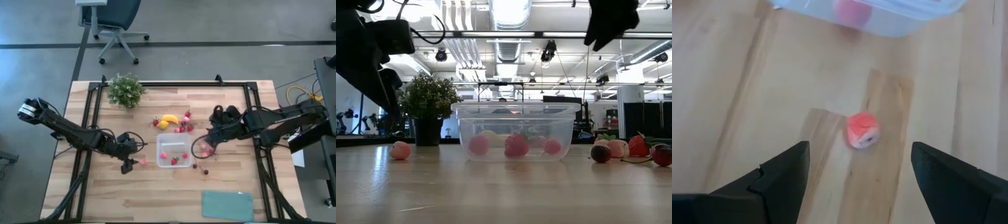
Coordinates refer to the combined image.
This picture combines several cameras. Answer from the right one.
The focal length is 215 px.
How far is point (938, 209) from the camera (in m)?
0.083
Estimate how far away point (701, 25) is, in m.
0.175
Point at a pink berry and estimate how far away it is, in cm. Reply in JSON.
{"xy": [863, 130], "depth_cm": 15.8}
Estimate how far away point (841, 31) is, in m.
0.196
